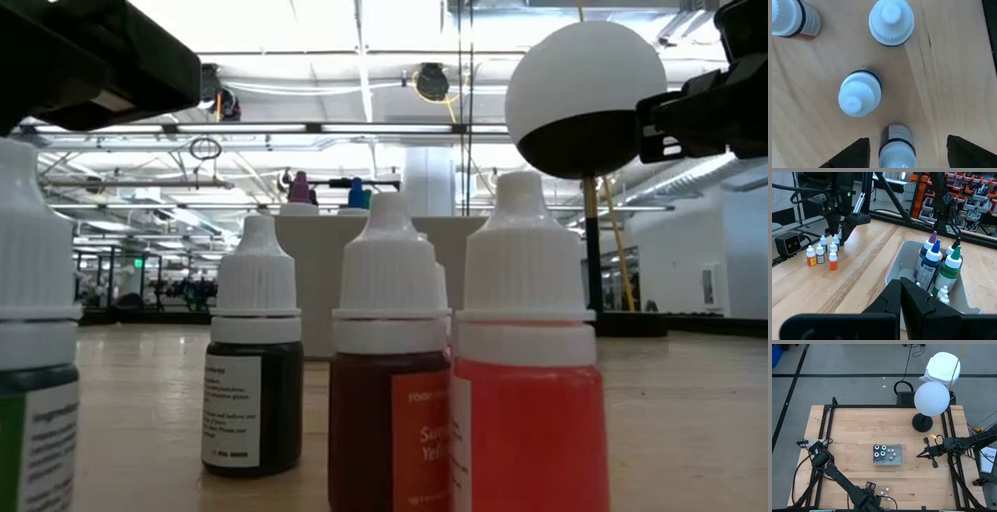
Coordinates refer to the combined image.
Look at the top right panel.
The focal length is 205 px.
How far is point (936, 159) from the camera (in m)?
0.128
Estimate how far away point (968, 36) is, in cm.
10.8
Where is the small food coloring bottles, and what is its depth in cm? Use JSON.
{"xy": [860, 94], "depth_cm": 7.5}
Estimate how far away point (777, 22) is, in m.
0.072
